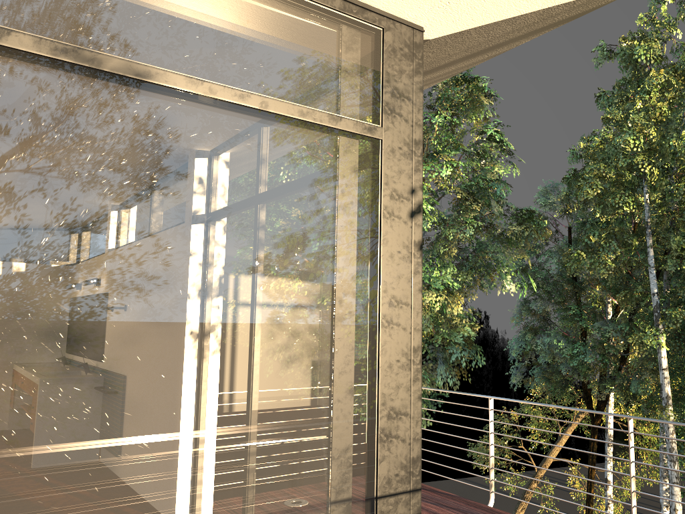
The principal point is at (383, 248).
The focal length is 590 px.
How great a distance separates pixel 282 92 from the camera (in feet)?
6.57

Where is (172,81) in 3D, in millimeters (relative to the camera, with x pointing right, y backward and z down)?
(-633, -1770, -499)

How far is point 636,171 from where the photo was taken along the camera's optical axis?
1348 centimetres

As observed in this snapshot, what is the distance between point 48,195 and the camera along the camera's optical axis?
1550 millimetres

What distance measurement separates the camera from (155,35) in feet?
5.78

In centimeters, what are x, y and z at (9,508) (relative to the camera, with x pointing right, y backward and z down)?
(-91, -143, 63)

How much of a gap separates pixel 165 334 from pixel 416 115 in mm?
1268

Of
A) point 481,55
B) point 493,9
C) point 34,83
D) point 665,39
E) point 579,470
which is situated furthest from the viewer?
point 579,470

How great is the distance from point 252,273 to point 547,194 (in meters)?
15.2

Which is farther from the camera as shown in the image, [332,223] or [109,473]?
[332,223]

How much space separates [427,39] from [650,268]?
12.2 m

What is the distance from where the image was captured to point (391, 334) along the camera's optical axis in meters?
2.18

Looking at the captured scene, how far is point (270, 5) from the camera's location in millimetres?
2007

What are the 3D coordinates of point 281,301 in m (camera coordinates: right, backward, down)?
(-0.33, -1.93, 0.17)

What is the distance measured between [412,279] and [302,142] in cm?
66

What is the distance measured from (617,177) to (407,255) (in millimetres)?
12339

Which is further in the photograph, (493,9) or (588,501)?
(588,501)

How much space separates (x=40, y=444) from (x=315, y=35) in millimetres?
1526

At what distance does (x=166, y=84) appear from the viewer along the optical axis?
176cm

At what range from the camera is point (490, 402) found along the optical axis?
4.37 metres

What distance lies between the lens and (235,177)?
6.14 ft

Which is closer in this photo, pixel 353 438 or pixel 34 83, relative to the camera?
pixel 34 83

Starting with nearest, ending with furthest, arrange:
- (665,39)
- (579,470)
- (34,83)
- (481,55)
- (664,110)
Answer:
(34,83) < (481,55) < (664,110) < (665,39) < (579,470)
